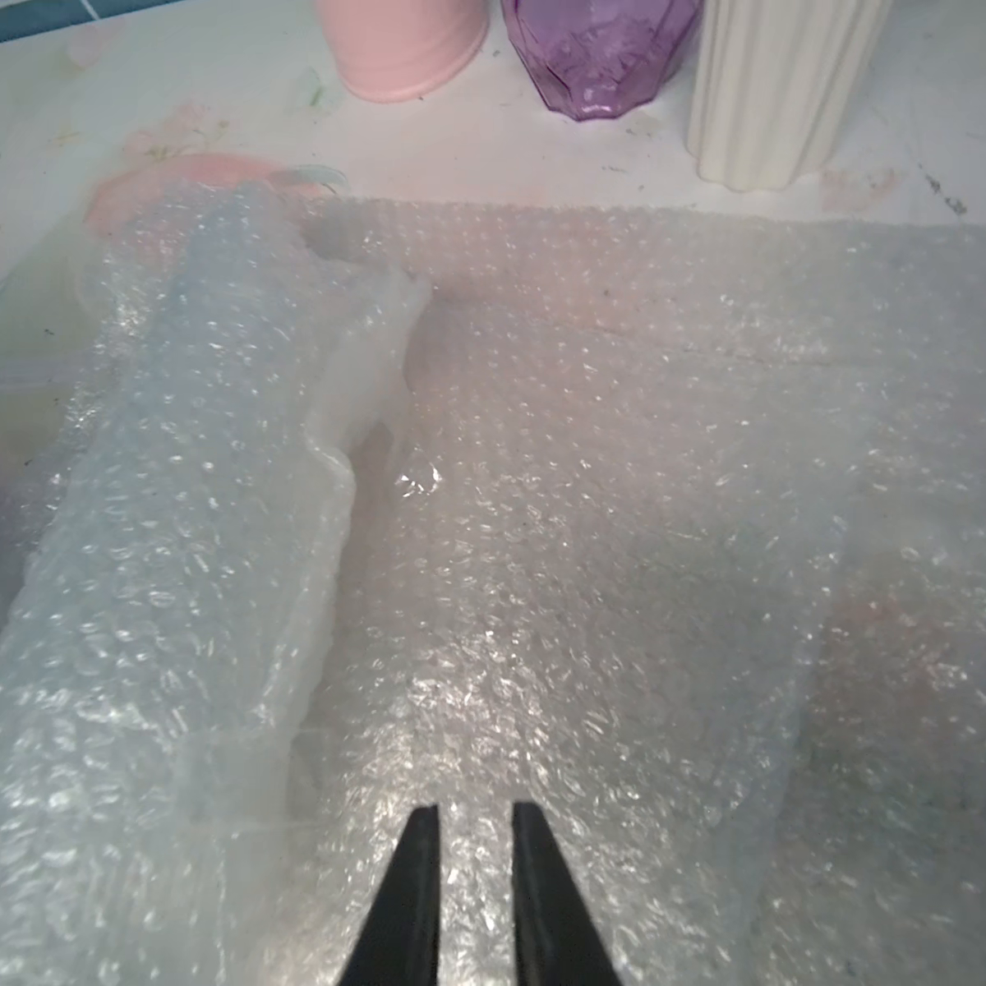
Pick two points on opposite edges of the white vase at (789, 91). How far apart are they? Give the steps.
True span ≈ 5.5 cm
Opposite edges: (696, 80), (848, 99)
Span in the image = √((848 - 696)² + (99 - 80)²) = 153 px
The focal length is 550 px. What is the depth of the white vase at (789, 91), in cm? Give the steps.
Depth = focal length · true span / span in the image = 550 · 5.5 / 153 = 19.8 cm
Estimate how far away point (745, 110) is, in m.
0.211
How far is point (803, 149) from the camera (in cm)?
22.2
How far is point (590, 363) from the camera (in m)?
0.226
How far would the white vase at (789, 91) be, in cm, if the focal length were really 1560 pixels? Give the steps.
Depth = focal length · true span / span in the image = 1560 · 5.5 / 153 = 56.1 cm
